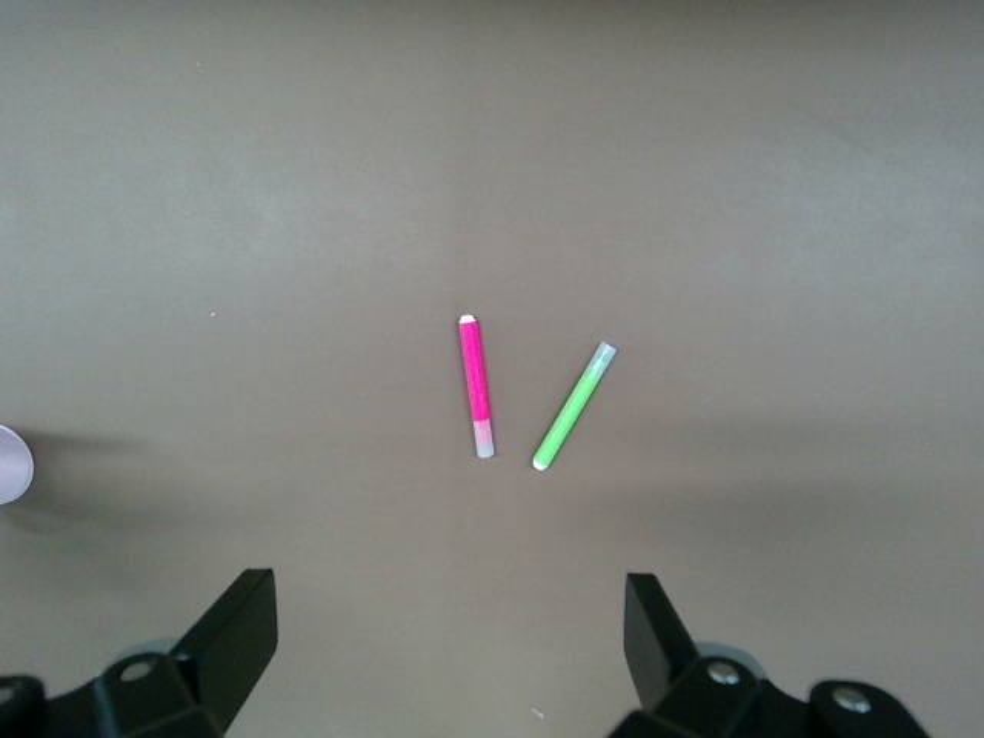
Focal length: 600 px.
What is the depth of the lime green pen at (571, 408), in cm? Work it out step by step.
True span ~ 13.3 cm
Edges: (536, 469), (609, 346)
Span in the image = sqrt((609 - 536)**2 + (469 - 346)**2) = 143 px
Depth = focal length * true span / span in the image = 600 * 13.3 / 143 = 55.8 cm
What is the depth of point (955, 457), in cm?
55.6
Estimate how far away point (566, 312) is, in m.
0.545
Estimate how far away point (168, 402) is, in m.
0.564
